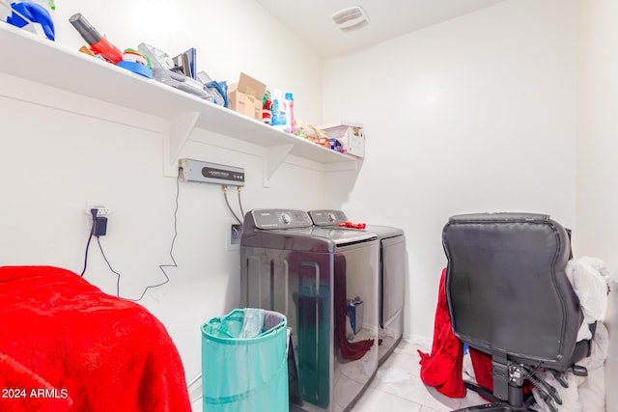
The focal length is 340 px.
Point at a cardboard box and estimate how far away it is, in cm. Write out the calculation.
Position in the image: (247, 96)
Endpoints: (240, 73), (253, 118)
Apparent span = √((253 − 240)² + (118 − 73)²) = 47 px
True span ≈ 25.8 cm
Distance = focal length × true span / apparent span = 340 × 25.8 / 47 = 186.6 cm
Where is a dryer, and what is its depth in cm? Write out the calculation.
Position in the image: (384, 275)
Endpoints: (342, 211), (402, 335)
Apparent span = √((402 − 342)² + (335 − 211)²) = 138 px
True span ≈ 97.0 cm
Distance = focal length × true span / apparent span = 340 × 97.0 / 138 = 239.0 cm
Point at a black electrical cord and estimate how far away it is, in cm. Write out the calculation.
Position in the image: (173, 240)
Endpoints: (141, 299), (182, 168)
Apparent span = √((182 − 141)² + (299 − 168)²) = 137 px
True span ≈ 74.1 cm
Distance = focal length × true span / apparent span = 340 × 74.1 / 137 = 183.9 cm
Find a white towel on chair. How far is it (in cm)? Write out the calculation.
Position in the image: (589, 289)
Endpoints: (587, 257), (591, 337)
Apparent span = √((591 − 587)² + (337 − 257)²) = 80 px
True span ≈ 33.8 cm
Distance = focal length × true span / apparent span = 340 × 33.8 / 80 = 143.6 cm
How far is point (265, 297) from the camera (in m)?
1.906
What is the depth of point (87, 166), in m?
1.485
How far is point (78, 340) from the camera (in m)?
0.846
